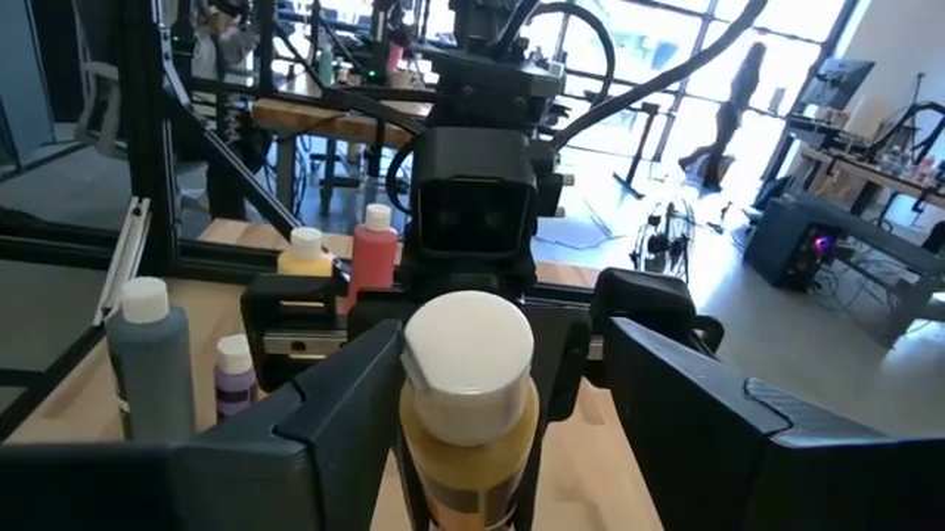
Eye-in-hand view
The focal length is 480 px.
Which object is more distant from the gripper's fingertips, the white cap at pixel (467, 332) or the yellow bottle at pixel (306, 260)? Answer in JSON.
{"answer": "yellow bottle"}
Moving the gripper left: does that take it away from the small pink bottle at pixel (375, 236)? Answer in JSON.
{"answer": false}
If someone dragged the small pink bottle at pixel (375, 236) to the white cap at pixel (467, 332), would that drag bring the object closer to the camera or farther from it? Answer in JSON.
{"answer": "closer"}
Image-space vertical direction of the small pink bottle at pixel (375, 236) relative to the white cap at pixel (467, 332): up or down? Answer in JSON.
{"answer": "up"}
